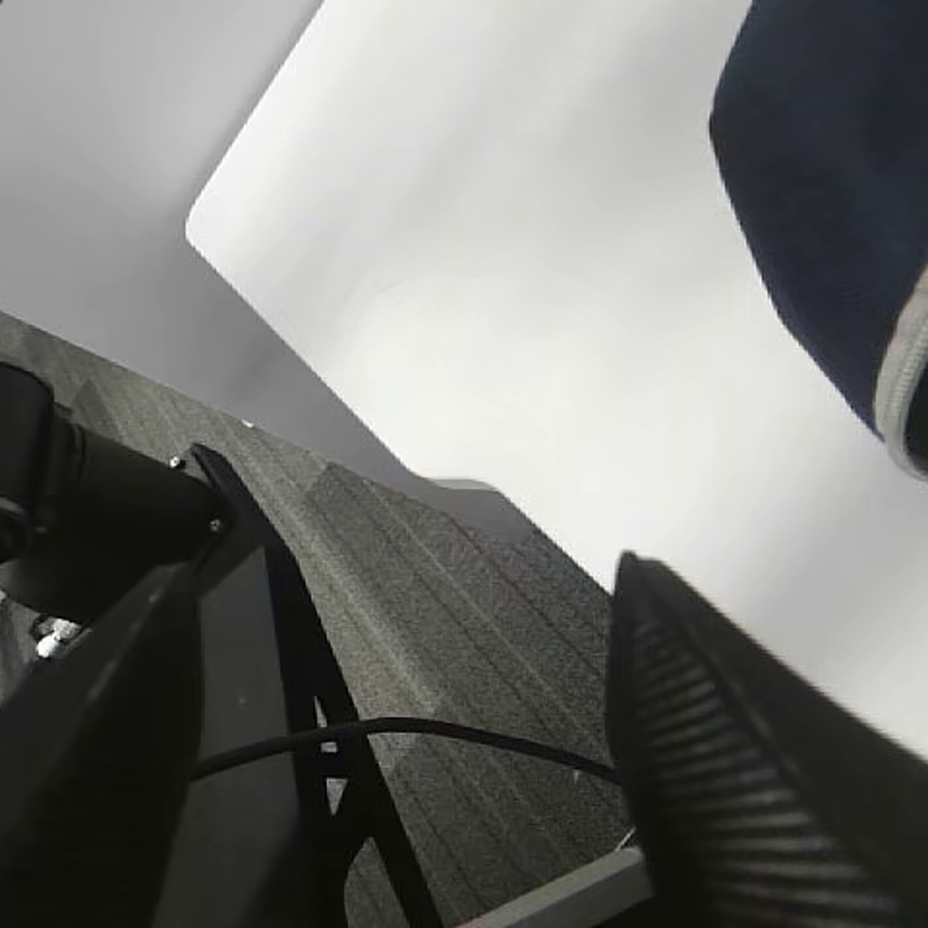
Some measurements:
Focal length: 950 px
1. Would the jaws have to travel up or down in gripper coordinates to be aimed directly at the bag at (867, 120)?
up
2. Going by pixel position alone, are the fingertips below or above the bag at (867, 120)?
below
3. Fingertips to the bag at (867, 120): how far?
13.4 cm
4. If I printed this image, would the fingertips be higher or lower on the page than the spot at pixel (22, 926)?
higher
